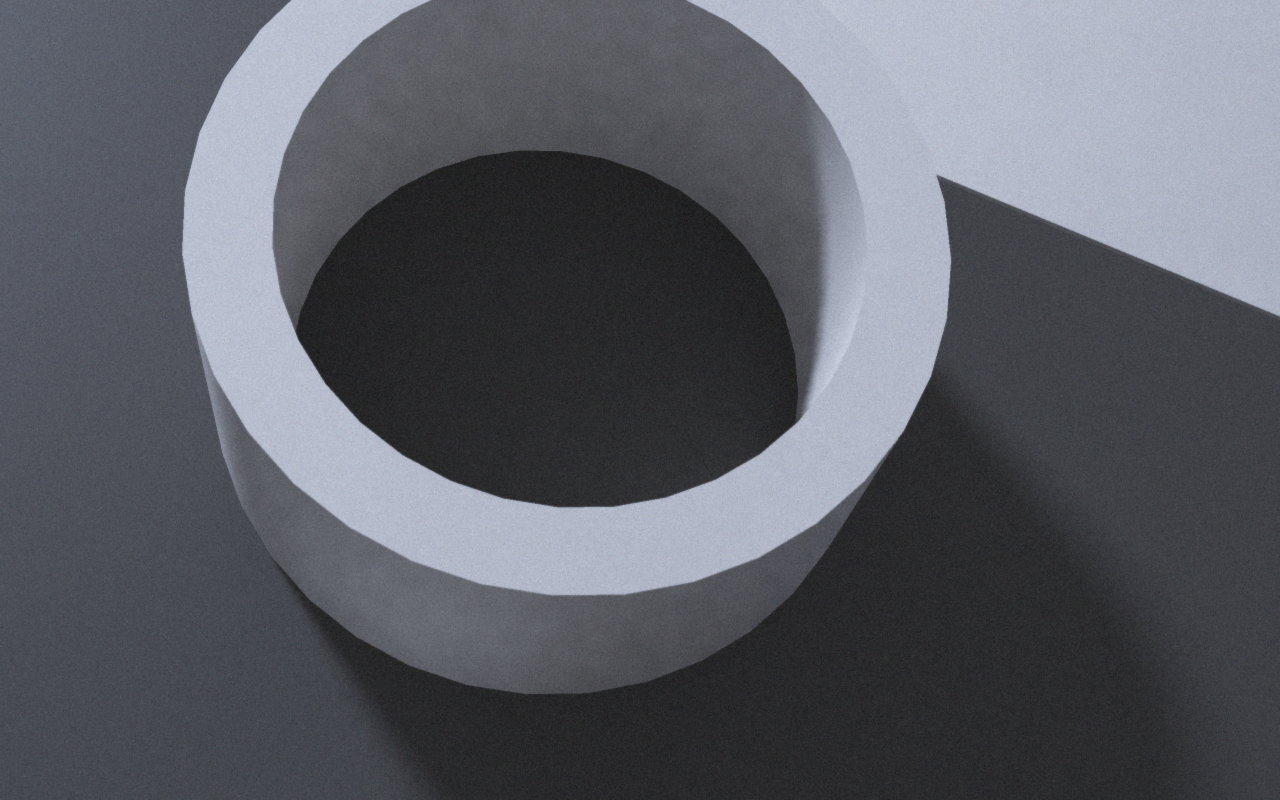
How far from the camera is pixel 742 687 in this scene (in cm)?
28.3

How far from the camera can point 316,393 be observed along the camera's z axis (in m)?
0.24

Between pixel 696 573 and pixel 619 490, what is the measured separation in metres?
0.06

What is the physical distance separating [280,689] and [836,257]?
97 mm

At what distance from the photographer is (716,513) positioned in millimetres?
242

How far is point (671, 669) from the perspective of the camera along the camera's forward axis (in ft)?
0.92

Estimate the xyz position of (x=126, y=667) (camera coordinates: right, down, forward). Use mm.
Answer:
(-71, 37, 275)

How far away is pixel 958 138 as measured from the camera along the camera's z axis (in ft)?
3.69

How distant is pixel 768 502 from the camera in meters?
0.24

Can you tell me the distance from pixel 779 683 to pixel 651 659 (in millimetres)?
24

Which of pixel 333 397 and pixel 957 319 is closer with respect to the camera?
pixel 333 397

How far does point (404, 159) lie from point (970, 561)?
0.10 meters

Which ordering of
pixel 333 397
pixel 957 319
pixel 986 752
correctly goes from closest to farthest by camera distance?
1. pixel 333 397
2. pixel 986 752
3. pixel 957 319

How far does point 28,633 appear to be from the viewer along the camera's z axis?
0.902 ft

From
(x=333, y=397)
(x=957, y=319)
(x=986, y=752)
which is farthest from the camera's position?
(x=957, y=319)

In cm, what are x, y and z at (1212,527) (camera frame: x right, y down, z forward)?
(8.6, 1.9, 30.1)

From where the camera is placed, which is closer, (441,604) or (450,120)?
(441,604)

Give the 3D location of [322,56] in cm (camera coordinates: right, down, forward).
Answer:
(-4.1, -4.5, 25.9)

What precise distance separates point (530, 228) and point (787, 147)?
0.05 m

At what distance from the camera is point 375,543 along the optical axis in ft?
0.78

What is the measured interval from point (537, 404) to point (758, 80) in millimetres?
59

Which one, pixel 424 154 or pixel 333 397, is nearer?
pixel 333 397

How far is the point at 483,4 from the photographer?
27.2 centimetres
